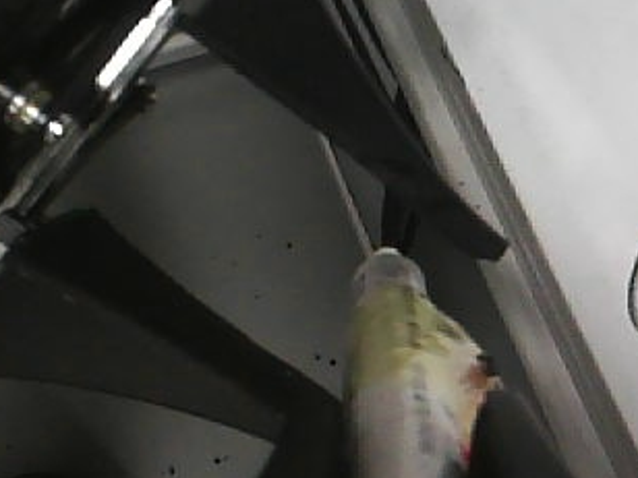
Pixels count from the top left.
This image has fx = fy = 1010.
Prompt: Give me the range from the camera to pixel [589, 67]. Report lengths in millimeters.
Response: 258

Prompt: How far does the camera sit from pixel [92, 379] in millimeters?
Response: 169

Prompt: Check: pixel [527, 201] nearer than 590 mm to camera? Reply YES or NO.
Response: YES.

Prompt: From where this photo was taken, how far away is pixel [52, 437] in millimeters?
Response: 938

Prompt: Camera distance of pixel [27, 123] in millimeters?
Response: 167

